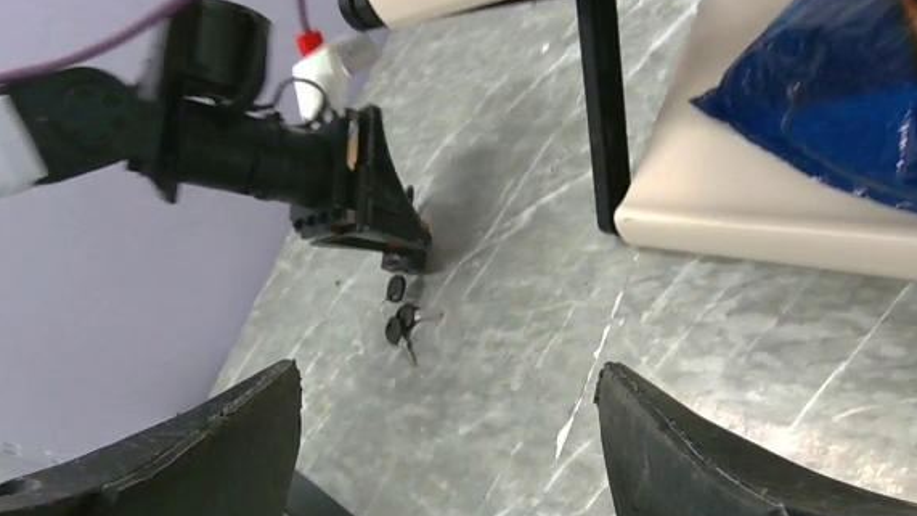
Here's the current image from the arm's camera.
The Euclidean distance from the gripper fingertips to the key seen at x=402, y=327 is 38.7 cm.
